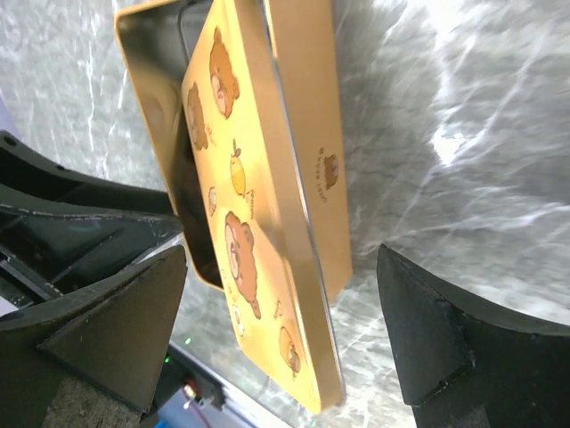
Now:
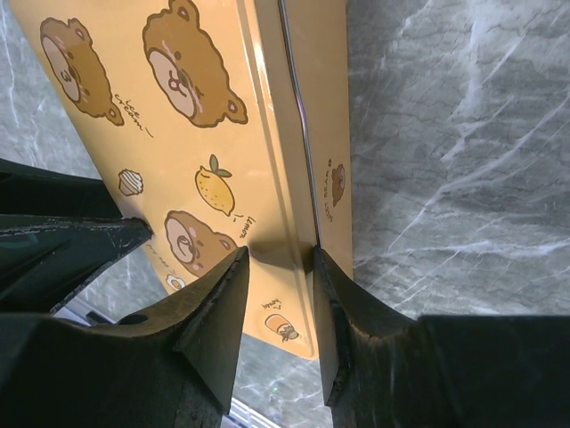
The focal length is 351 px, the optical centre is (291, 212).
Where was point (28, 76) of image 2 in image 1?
[104, 106]
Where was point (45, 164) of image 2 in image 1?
[110, 179]
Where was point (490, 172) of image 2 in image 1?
[469, 151]
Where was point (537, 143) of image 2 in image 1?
[503, 120]
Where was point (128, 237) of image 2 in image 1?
moved
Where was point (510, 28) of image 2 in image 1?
[467, 28]
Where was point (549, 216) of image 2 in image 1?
[525, 186]
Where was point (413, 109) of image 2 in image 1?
[401, 102]
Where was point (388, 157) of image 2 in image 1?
[385, 146]
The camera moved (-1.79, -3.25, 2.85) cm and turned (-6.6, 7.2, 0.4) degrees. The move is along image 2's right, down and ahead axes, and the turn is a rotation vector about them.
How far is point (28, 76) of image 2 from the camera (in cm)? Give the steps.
Same point in image 1: (104, 106)
Lens distortion: small
Without the rotation = (104, 106) rotated by (6.6, -7.2, -0.4) degrees = (31, 51)
Parallax in y = 51 − 76 = -25 px
Pixels from centre = 51 − 212 = -161 px
Depth = (focal length × move down − pixels from centre × move ahead) ÷ parallax = (351 × (-3.25) − (-161) × 2.85) ÷ (-25) = (-1140.75 − (-458.85)) ÷ (-25) = -681.9 ÷ (-25) = 27.3 cm
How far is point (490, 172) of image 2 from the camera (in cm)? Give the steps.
Same point in image 1: (469, 151)
Lens distortion: small
Without the rotation = (469, 151) rotated by (6.6, -7.2, -0.4) degrees = (420, 112)
Parallax in x = 420 − 490 = -70 px
Pixels from centre = 420 − 291 = 129 px
Depth = (focal length × move right − pixels from centre × move ahead) ÷ parallax = (351 × (-1.79) − 129 × 2.85) ÷ (-70) = (-628.29 − 367.65) ÷ (-70) = -995.94 ÷ (-70) = 14.2 cm
